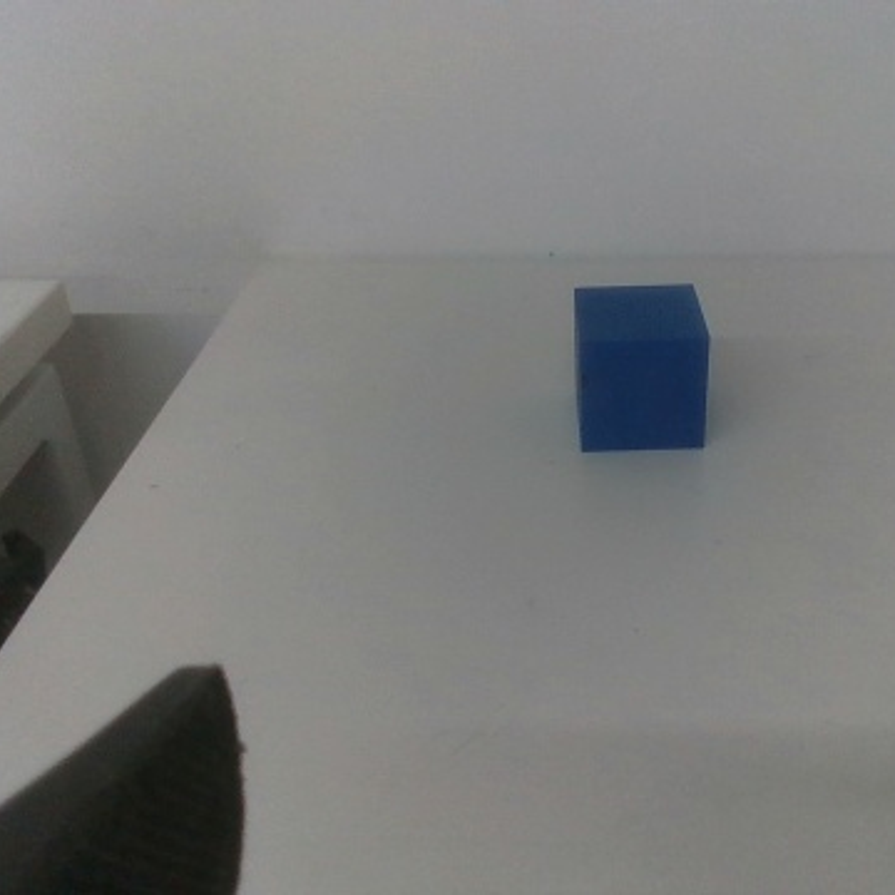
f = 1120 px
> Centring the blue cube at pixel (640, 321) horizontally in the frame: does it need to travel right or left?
left
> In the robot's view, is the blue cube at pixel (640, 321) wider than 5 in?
no
